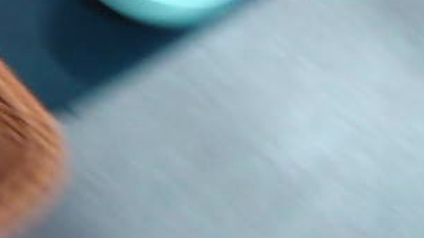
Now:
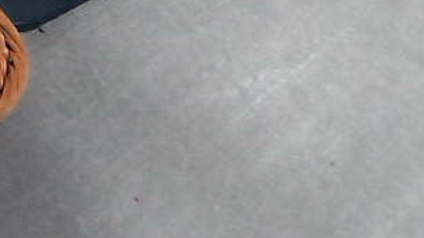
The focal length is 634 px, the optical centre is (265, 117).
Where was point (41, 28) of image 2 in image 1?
[75, 112]
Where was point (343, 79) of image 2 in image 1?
[368, 145]
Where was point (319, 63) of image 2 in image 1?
[344, 131]
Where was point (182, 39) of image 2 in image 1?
[210, 115]
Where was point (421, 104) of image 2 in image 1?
out of view
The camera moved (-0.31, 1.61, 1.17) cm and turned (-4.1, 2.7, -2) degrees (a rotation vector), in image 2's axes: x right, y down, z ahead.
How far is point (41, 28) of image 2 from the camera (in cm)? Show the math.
Match in image 1: (75, 112)
Lens distortion: small
Corrected for the turn = (75, 112) rotated by (4.1, -2.7, 2) degrees = (42, 59)
Disparity in y = 59 − 28 = 31 px
Pixels from centre = 59 − 117 = -58 px
Depth = (focal length × move down − pixels from centre × move ahead) ÷ disparity = (634 × 1.61 − (-58) × 1.17) ÷ 31 = (1020.74 − (-67.86)) ÷ 31 = 1088.6 ÷ 31 = 35.1 cm
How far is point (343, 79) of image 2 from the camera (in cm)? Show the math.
Match in image 1: (368, 145)
Lens distortion: small
Corrected for the turn = (368, 145) rotated by (4.1, -2.7, 2) degrees = (337, 103)
Disparity in y = 103 − 79 = 24 px
Pixels from centre = 103 − 117 = -14 px
Depth = (focal length × move down − pixels from centre × move ahead) ÷ disparity = (634 × 1.61 − (-14) × 1.17) ÷ 24 = (1020.74 − (-16.38)) ÷ 24 = 1037.12 ÷ 24 = 43.2 cm
